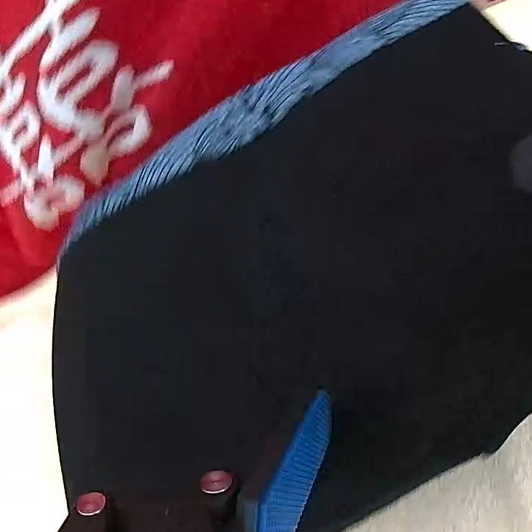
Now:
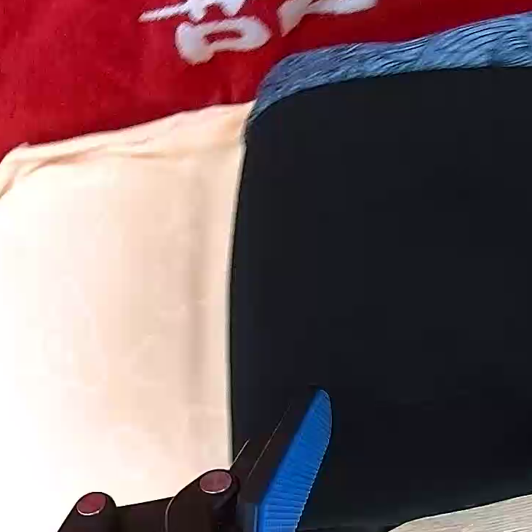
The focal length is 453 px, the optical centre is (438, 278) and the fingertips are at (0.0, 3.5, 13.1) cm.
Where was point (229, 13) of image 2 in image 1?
[48, 180]
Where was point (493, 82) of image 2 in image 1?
[212, 173]
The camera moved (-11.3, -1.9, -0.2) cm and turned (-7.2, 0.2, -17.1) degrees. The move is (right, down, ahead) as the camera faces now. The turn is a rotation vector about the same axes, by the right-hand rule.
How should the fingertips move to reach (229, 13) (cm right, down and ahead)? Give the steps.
In image 1: (48, 180)
Lens distortion: too large to triangulate
Depth ~ 21.1 cm
Right of the camera ~ -12.2 cm
Down from the camera ~ -15.5 cm
Offset = (right, down, depth) - fingertips = (-12.2, -15.5, 21.1) - (0.0, 3.5, 13.1) = (-12.2, -19.0, 8.0) cm
Between the fingers? no
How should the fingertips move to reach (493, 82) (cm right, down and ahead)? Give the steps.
In image 1: (212, 173)
Lens distortion: too large to triangulate
Depth ~ 18.8 cm
Right of the camera ~ 2.5 cm
Down from the camera ~ -8.8 cm
Offset = (right, down, depth) - fingertips = (2.5, -8.8, 18.8) - (0.0, 3.5, 13.1) = (2.5, -12.3, 5.7) cm
Between the fingers? no
